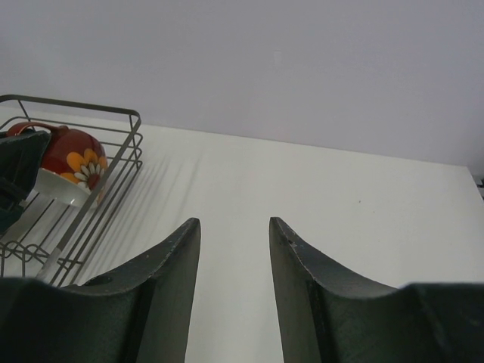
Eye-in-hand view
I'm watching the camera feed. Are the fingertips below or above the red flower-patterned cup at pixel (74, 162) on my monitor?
below
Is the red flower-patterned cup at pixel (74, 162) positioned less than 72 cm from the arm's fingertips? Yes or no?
yes
